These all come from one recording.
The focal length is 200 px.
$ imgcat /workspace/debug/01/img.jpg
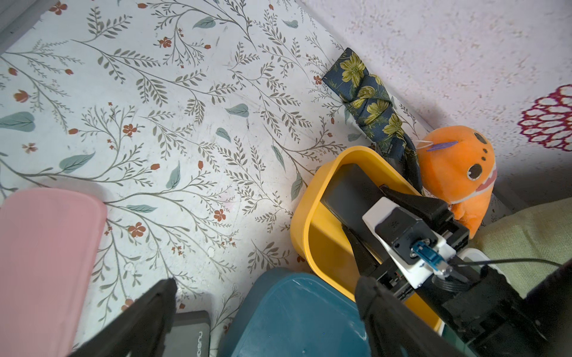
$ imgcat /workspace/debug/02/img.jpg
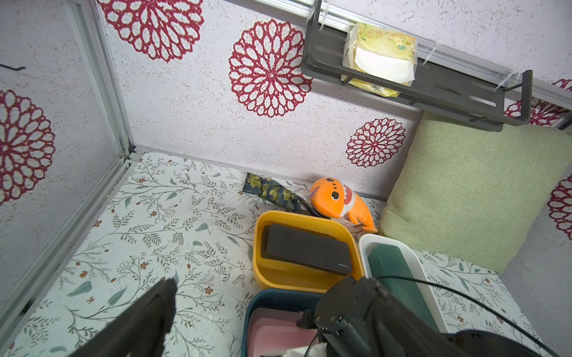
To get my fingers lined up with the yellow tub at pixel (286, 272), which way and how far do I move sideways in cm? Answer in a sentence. Measured left/right from the fingertips, the yellow tub at pixel (286, 272) sits 3.1 centimeters right.
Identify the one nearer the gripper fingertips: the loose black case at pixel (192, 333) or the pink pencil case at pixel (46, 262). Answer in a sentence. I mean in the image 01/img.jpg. In the comparison of the loose black case at pixel (192, 333) and the pink pencil case at pixel (46, 262), the gripper's nearest is the loose black case.
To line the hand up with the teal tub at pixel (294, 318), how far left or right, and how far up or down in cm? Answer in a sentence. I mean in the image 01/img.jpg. Lining up the fingers on the teal tub at pixel (294, 318) means moving them 2.9 centimeters right and 18.2 centimeters down.
